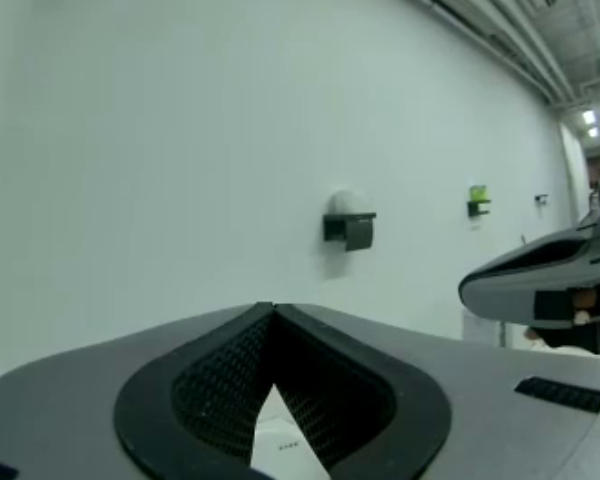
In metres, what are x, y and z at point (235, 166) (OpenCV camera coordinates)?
(-0.201, -0.227, 0.824)

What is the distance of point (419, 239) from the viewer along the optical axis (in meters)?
1.340

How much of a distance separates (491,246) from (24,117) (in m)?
2.549

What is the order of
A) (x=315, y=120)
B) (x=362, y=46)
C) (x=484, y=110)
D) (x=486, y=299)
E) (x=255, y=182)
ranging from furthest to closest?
(x=484, y=110)
(x=362, y=46)
(x=315, y=120)
(x=255, y=182)
(x=486, y=299)

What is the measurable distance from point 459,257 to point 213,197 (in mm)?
1447

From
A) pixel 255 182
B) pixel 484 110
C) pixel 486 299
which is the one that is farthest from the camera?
pixel 484 110

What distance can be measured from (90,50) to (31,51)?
0.589 ft

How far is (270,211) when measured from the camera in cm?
90.3

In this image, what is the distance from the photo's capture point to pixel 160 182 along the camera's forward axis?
0.709 meters

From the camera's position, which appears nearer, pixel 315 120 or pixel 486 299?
pixel 486 299

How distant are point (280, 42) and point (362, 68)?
438 mm

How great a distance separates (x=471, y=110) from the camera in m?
1.711

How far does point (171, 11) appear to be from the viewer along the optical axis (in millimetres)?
645

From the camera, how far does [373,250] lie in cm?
116.9

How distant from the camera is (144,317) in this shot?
0.716 meters

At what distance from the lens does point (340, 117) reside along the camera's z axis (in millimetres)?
1042

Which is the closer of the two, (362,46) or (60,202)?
(60,202)

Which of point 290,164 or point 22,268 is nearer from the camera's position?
point 22,268

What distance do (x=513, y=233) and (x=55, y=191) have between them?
9.598 feet

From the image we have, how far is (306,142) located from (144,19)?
2.334 ft

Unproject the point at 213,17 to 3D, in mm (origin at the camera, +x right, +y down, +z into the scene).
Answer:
(-292, -766, 723)

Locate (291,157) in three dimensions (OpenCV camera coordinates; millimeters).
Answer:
(-26, -287, 933)

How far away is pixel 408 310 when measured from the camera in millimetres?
1321
